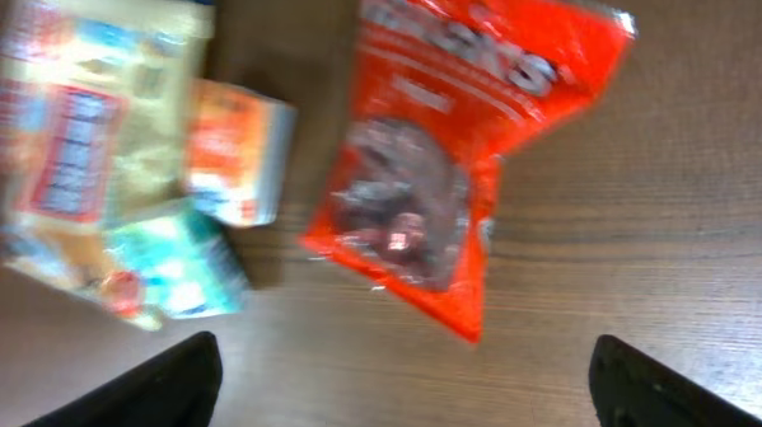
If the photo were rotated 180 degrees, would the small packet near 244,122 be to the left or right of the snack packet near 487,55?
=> Right
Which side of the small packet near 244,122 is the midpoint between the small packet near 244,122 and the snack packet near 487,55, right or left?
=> Right
